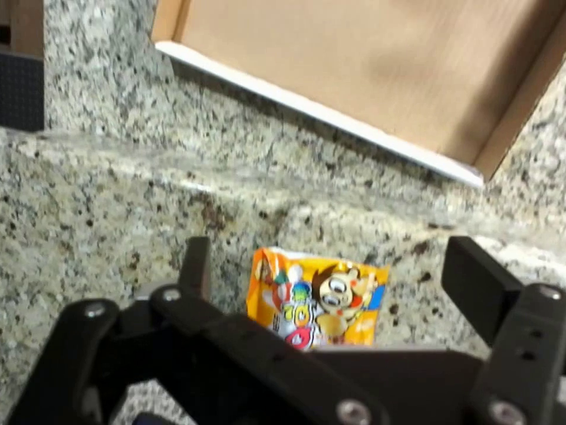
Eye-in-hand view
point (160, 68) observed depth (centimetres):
43.4
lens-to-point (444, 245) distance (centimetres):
34.2
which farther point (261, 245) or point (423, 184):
point (423, 184)
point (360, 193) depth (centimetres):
43.1
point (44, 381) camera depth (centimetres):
8.1
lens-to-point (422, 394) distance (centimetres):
8.6
